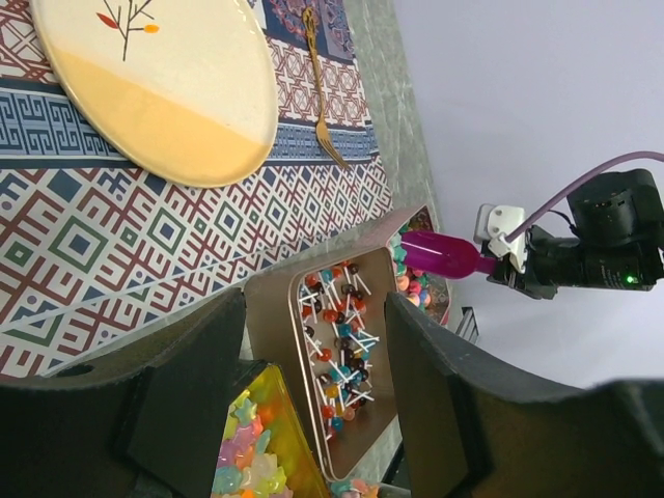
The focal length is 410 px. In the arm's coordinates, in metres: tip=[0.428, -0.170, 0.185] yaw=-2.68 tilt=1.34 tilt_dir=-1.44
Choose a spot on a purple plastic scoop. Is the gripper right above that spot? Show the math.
Purple plastic scoop: at (448, 256)
Going straight down, the gripper lands at: (93, 324)
Error right in the picture: about 0.415 m
Error up in the picture: about 0.129 m
Picture right, in the arm's axes = (cos(yaw), sin(yaw)) = (cos(-2.68), sin(-2.68)) = (-0.895, -0.445)
Picture up, in the arm's axes = (-sin(yaw), cos(yaw)) = (0.445, -0.895)
Move = error right * picture right + error up * picture up = 0.415 * (-0.895, -0.445) + 0.129 * (0.445, -0.895) = (-0.314, -0.300) m
Target = tip + move = (0.428, -0.170) + (-0.314, -0.300) = (0.114, -0.470) m
Length of the move = sqrt((-0.314)^2 + (-0.300)^2) = 0.434 m
Lined up (within 0.02 m)? 0.434 >= 0.02, so no
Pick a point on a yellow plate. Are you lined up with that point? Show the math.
Yellow plate: at (171, 78)
Going straight down, the gripper lands at: (93, 324)
Error right in the picture: about 0.017 m
Error up in the picture: about 0.182 m
Picture right, in the arm's axes = (cos(yaw), sin(yaw)) = (cos(-2.68), sin(-2.68)) = (-0.895, -0.445)
Picture up, in the arm's axes = (-sin(yaw), cos(yaw)) = (0.445, -0.895)
Move = error right * picture right + error up * picture up = 0.017 * (-0.895, -0.445) + 0.182 * (0.445, -0.895) = (0.066, -0.170) m
Target = tip + move = (0.428, -0.170) + (0.066, -0.170) = (0.494, -0.340) m
Length of the move = sqrt(0.066^2 + (-0.170)^2) = 0.182 m
Lined up (within 0.02 m)? 0.182 >= 0.02, so no
